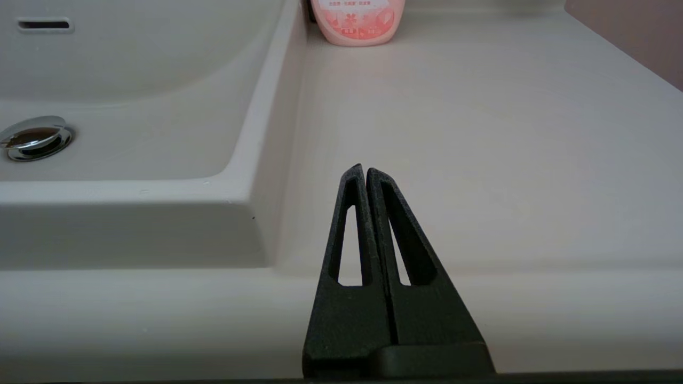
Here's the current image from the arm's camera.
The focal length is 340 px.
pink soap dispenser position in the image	(355, 21)
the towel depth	Not found.
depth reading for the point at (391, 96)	33 cm.
